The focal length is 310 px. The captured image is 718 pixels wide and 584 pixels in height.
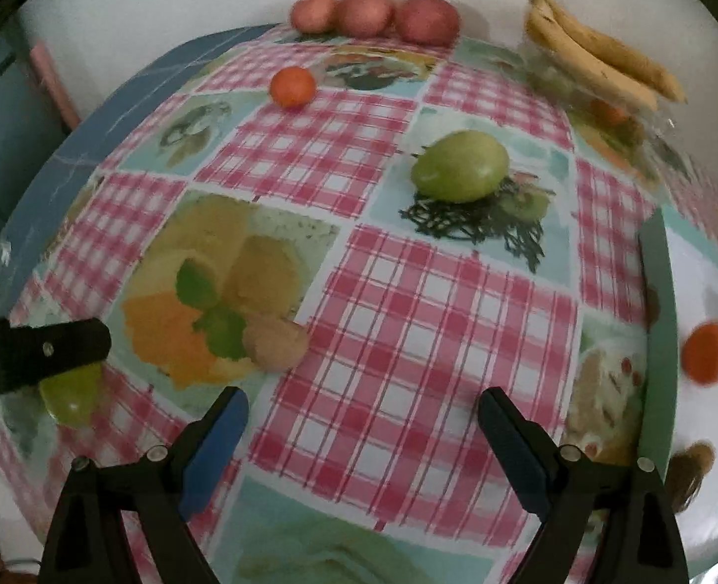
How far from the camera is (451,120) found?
18.7 cm

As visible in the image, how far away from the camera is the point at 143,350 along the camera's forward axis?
5.09 inches

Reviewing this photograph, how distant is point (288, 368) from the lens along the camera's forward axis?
114 millimetres

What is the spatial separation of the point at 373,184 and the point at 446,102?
0.11m

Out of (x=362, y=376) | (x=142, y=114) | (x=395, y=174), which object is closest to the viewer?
(x=362, y=376)

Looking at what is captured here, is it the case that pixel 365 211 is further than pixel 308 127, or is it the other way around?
pixel 308 127

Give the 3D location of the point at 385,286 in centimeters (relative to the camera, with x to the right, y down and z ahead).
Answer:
(1.2, -0.2, 13.8)

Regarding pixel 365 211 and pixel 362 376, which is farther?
pixel 365 211

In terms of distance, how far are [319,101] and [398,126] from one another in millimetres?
73

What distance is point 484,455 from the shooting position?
0.10 metres

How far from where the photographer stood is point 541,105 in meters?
0.20

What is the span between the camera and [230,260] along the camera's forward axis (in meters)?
0.15

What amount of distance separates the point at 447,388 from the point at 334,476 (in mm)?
58

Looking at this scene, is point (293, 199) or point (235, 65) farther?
point (235, 65)

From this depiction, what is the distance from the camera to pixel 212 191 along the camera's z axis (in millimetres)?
172

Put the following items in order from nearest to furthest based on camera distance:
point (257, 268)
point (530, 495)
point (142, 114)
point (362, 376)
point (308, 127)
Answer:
point (530, 495), point (362, 376), point (257, 268), point (308, 127), point (142, 114)

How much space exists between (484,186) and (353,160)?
8.1 cm

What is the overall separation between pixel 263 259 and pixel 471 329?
10.5 cm

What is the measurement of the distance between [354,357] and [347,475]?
5.0 cm

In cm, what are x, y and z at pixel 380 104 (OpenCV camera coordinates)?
(1.6, -14.2, 19.9)

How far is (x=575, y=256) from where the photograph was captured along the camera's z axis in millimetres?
140

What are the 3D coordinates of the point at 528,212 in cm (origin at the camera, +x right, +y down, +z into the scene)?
(9.8, -4.7, 15.4)

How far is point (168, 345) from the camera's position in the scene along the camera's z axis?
0.13 metres
